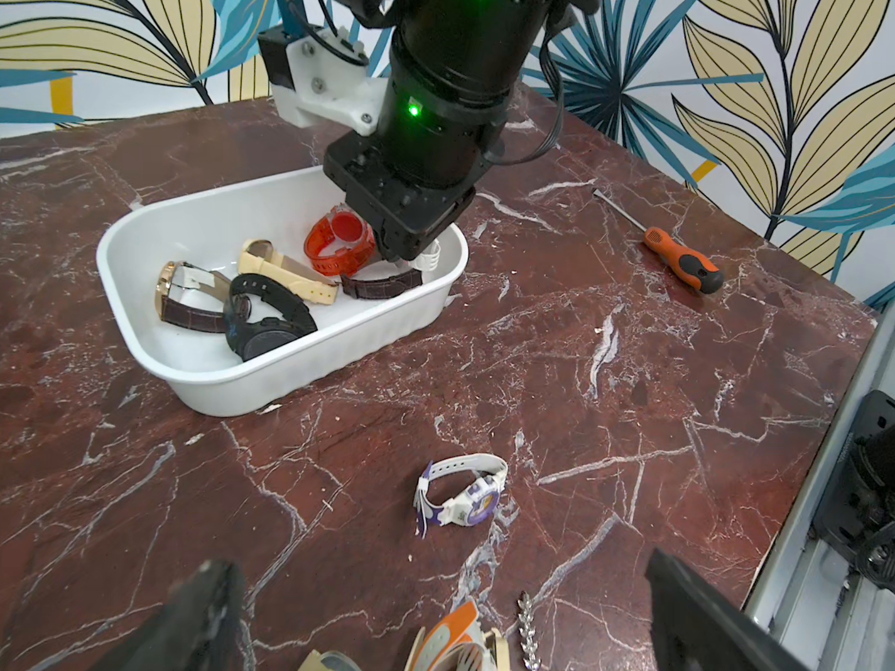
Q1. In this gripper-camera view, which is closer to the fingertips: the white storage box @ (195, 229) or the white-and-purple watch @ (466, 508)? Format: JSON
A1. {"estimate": "white-and-purple watch"}

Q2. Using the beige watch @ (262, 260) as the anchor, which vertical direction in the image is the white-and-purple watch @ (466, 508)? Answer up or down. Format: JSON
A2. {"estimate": "down"}

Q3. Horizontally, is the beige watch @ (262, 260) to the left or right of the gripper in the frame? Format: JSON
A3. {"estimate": "left"}

